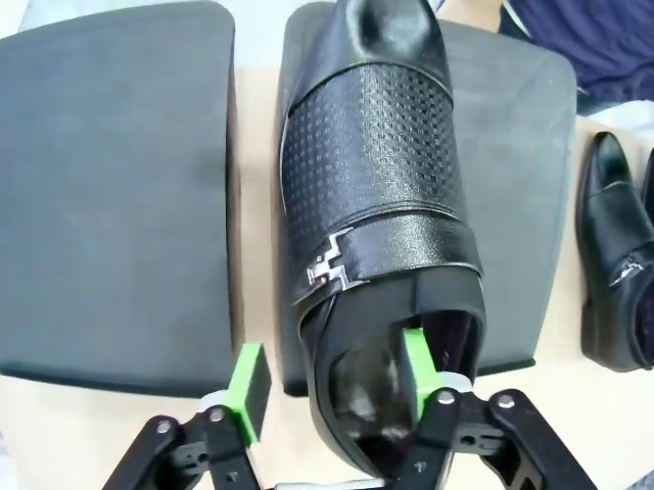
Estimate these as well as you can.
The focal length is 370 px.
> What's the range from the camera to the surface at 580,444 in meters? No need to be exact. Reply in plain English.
Looks like 0.37 m.
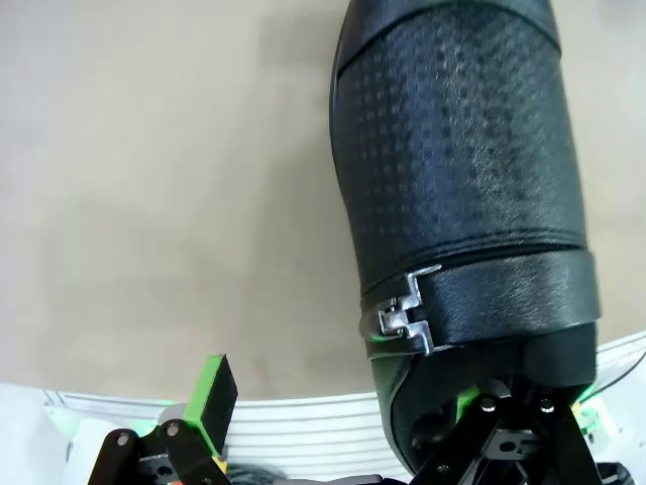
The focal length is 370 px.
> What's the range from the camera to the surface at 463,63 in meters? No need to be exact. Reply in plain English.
Looks like 0.09 m.
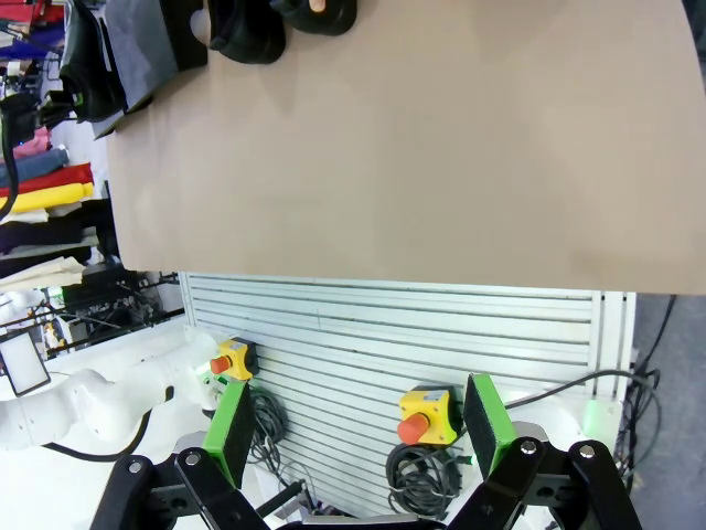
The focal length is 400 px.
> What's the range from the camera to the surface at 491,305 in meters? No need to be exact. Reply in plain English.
Looks like 0.54 m.
